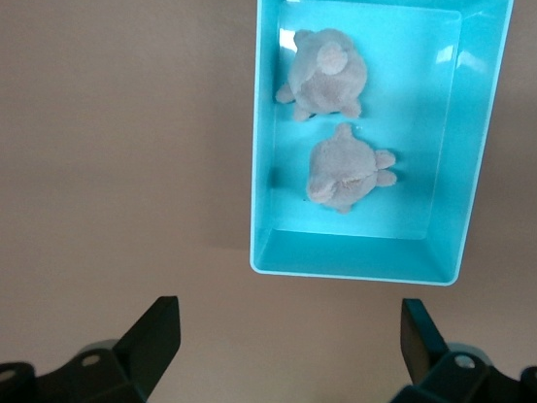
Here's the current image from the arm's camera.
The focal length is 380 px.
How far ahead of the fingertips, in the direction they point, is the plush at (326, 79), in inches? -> 9.7 inches
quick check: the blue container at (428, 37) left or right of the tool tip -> Right
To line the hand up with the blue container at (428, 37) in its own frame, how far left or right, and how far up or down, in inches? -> Right 5.9 inches, then up 8.2 inches
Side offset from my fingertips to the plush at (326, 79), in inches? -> Right 0.9 inches
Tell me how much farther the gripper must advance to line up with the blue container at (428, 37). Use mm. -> 313 millimeters
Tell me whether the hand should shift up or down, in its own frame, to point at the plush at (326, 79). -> Up
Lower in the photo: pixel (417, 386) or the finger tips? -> Pixel (417, 386)
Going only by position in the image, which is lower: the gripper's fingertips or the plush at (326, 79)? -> The gripper's fingertips
